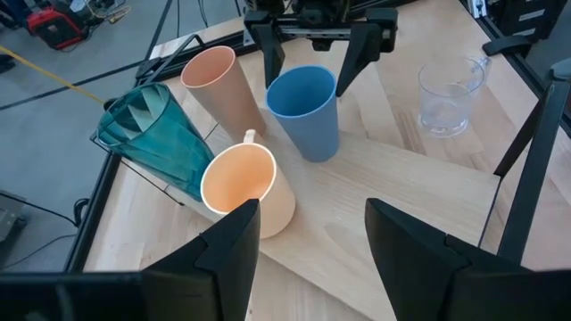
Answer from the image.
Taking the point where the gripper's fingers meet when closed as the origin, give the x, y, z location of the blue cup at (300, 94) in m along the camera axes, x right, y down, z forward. [0.005, -0.103, 0.243]
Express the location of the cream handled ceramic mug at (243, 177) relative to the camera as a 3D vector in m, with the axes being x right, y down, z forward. [-0.053, 0.017, 0.343]
